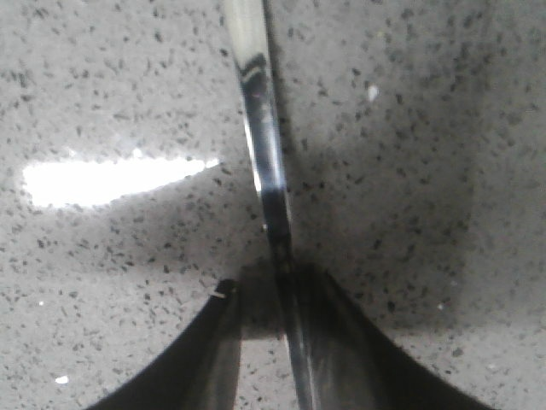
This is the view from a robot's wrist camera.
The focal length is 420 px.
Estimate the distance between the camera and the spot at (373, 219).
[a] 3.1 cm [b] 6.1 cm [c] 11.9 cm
[c]
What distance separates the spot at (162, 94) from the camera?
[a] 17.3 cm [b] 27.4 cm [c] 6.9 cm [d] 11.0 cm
[d]
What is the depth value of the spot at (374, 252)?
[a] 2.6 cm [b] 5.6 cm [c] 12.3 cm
[c]
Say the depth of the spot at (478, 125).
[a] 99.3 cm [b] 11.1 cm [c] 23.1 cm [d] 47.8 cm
[b]
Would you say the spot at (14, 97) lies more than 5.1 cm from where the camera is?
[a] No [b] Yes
[b]
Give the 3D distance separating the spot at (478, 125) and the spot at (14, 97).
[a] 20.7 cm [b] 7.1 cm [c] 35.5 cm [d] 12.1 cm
[d]
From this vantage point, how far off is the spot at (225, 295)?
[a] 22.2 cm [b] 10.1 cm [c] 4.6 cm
[b]
